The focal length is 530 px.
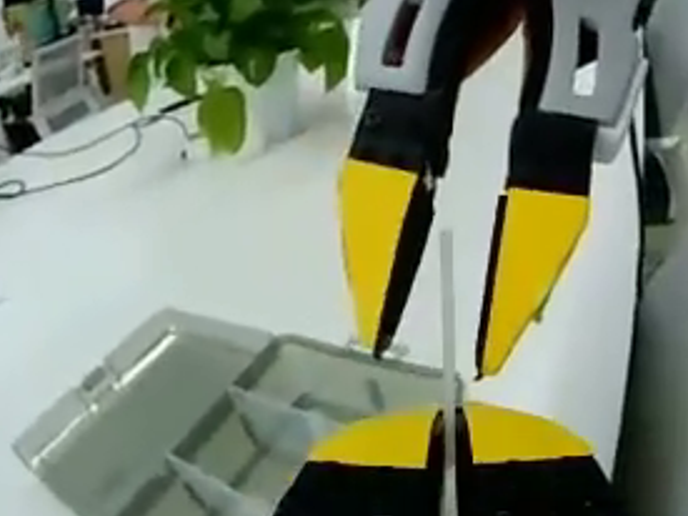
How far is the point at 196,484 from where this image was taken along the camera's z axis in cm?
24.0

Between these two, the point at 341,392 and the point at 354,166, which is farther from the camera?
the point at 341,392

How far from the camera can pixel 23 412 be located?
0.339 metres

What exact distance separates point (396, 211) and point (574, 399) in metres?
0.212

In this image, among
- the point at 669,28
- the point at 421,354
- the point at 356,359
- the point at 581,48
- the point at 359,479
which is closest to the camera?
the point at 359,479

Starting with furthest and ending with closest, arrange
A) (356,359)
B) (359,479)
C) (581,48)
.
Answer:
1. (356,359)
2. (581,48)
3. (359,479)

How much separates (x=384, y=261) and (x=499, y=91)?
757 mm

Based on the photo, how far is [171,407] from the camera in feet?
0.979

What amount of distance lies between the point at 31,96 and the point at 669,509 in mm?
3214

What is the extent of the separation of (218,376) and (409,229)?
8.73 inches

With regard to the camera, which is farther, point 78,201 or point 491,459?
point 78,201

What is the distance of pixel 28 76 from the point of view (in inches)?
99.36

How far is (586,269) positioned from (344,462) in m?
0.342

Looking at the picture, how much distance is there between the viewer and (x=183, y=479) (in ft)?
0.808

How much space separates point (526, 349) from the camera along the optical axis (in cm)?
32.2

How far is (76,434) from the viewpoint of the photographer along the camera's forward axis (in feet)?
0.937

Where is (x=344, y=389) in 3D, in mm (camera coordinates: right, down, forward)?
(-2, 76, 301)

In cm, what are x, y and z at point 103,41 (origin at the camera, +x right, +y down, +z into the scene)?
(-209.1, -168.0, 383.9)

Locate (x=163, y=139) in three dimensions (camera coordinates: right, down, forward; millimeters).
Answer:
(-316, -192, 860)

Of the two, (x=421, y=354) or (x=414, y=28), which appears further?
(x=421, y=354)

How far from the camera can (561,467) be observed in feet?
0.259

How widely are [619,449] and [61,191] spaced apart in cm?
78.1

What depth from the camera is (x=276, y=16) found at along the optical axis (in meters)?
0.620
